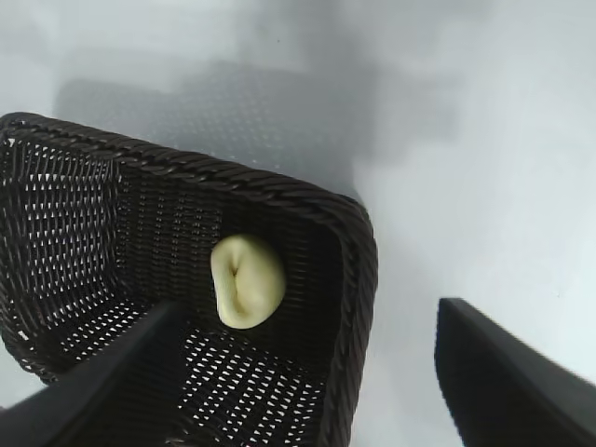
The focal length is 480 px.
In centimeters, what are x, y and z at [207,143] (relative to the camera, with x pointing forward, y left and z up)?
(37.9, 7.5, 5.5)

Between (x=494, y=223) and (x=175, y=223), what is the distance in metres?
0.244

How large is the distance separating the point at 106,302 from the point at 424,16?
33.8 centimetres

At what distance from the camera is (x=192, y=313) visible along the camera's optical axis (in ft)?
1.296

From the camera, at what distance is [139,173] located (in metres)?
0.405

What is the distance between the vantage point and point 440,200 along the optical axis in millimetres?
310

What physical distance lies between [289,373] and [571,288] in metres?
0.199

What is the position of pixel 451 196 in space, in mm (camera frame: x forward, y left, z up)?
(307, -96, 10)

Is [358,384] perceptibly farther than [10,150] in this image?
No

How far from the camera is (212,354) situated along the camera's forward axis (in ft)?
1.227

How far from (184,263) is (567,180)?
28.2 centimetres

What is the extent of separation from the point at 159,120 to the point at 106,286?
154 millimetres

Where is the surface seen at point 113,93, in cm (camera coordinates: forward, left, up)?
(41.3, 16.2, 10.3)

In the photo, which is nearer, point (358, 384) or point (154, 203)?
point (358, 384)

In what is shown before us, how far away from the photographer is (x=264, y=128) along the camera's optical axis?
0.357 m

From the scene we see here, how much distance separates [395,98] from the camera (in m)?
0.316

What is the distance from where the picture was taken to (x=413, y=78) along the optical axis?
0.311 m

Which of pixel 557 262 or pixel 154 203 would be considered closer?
pixel 557 262

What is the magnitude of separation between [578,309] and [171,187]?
0.301m

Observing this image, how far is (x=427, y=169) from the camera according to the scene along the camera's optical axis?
31.1 centimetres

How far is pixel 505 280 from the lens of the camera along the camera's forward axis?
0.981ft
